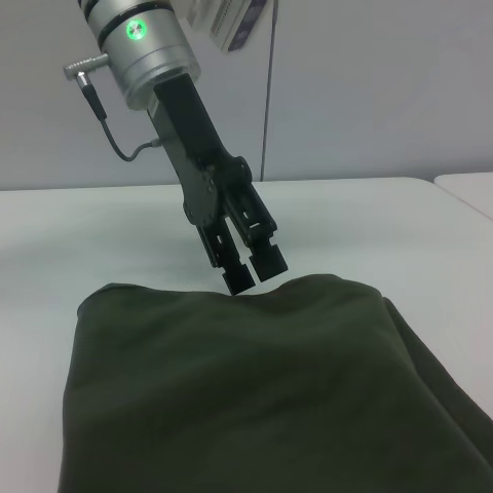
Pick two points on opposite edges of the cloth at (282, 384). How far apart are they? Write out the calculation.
Physical size ≈ 23.7 cm
Edge pixels: (67, 384), (456, 384)
Apparent size = 456 - 67 = 389 px
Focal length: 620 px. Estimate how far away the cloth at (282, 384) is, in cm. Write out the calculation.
Distance = focal length · physical size / apparent size = 620 · 23.7 / 389 = 37.8 cm
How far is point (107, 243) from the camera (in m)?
0.60
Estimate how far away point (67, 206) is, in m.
0.68
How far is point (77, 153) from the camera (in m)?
0.73
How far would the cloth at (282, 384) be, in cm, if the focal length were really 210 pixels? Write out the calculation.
Distance = focal length · physical size / apparent size = 210 · 23.7 / 389 = 12.8 cm
